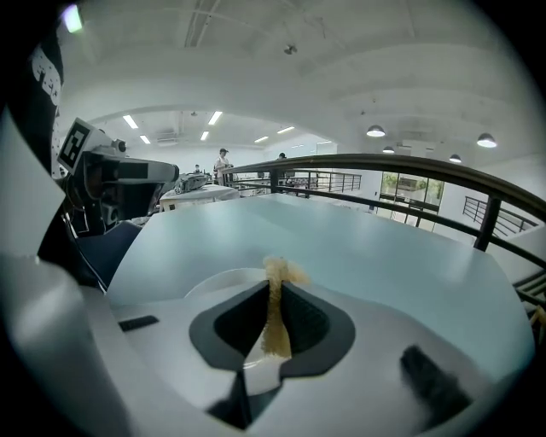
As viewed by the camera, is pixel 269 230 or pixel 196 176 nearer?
pixel 269 230

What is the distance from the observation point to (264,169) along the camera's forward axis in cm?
128.0

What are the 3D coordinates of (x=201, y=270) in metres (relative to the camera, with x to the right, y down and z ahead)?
(-0.132, 0.097, 0.203)

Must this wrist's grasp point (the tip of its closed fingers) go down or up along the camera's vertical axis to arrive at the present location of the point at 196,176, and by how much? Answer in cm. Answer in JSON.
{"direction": "up", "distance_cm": 56.3}

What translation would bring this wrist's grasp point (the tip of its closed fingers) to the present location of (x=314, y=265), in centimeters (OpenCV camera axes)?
(7.8, 3.6, 11.4)

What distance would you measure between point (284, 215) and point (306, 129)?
384.6 centimetres

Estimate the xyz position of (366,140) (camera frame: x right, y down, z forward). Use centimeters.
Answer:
(459.2, -387.6, 510.4)

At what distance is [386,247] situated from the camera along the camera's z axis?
0.842 ft

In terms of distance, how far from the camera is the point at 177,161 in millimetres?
4909

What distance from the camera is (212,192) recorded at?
4.476 ft

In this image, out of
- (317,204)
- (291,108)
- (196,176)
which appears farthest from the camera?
(291,108)

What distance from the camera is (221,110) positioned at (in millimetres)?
1881

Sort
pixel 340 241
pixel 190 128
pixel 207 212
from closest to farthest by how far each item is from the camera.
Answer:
pixel 340 241, pixel 207 212, pixel 190 128

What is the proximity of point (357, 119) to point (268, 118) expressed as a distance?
13.331 ft

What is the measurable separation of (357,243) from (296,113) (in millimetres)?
3799

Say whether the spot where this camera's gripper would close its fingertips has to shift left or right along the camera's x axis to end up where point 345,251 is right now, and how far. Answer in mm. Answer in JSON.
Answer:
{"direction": "right", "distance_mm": 161}

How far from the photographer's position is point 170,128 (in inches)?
155.23

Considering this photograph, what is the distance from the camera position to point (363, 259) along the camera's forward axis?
22.7cm

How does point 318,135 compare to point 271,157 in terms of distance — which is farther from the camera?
point 271,157

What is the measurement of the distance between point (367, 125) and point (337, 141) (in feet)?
5.742

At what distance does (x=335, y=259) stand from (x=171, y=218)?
0.624 m

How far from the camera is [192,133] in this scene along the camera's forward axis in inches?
189.12

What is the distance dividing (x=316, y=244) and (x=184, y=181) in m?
1.556

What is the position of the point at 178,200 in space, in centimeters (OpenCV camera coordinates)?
(-98.3, -17.3, 112.2)

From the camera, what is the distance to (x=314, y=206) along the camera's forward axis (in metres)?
0.609

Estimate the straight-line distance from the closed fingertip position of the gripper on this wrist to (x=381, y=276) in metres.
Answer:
0.214

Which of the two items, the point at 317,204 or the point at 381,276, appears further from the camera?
the point at 317,204
